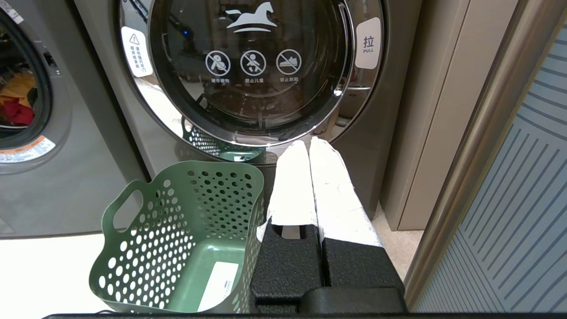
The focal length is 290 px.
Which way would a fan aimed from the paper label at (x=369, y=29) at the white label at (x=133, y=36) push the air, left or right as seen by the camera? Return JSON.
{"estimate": "left"}
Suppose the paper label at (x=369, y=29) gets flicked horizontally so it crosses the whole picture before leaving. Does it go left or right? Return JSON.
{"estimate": "left"}
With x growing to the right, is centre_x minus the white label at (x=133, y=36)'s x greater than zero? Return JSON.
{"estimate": "yes"}
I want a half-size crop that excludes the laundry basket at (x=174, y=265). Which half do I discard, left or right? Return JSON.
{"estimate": "left"}
